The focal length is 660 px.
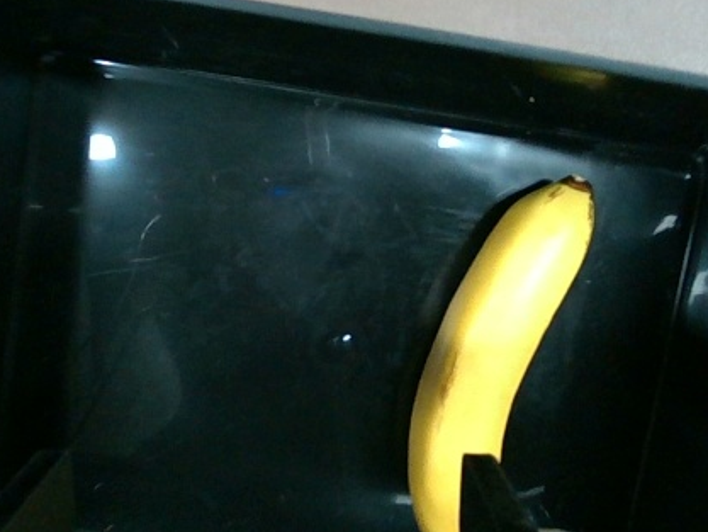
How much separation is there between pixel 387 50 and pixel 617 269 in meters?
0.163

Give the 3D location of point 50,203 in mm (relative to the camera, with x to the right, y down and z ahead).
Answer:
(-134, -28, 280)

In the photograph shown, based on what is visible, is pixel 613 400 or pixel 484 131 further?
pixel 613 400

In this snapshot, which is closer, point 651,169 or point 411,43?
point 411,43

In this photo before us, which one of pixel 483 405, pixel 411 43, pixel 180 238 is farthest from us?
pixel 180 238

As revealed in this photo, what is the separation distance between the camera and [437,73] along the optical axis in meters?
0.227

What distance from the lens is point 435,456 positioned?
0.269 m

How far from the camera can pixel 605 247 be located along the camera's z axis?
0.304 meters

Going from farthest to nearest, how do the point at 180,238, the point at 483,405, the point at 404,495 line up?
1. the point at 404,495
2. the point at 180,238
3. the point at 483,405

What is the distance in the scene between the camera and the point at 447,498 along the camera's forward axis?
0.269 meters

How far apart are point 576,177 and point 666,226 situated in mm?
59

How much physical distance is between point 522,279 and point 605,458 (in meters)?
0.112

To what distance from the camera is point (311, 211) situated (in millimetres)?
291

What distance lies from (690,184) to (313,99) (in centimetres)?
17.3

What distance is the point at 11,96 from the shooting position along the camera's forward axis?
0.256 metres

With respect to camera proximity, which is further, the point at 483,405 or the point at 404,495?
the point at 404,495

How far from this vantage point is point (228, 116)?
0.924 feet

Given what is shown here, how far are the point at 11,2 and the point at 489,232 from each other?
210 millimetres

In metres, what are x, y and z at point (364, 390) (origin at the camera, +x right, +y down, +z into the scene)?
(0.004, 0.056, 0.304)

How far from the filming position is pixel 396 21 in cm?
28.3

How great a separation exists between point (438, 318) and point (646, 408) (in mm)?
107

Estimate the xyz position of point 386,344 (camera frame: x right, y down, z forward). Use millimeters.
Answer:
(14, 35, 302)

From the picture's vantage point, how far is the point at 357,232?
0.963ft
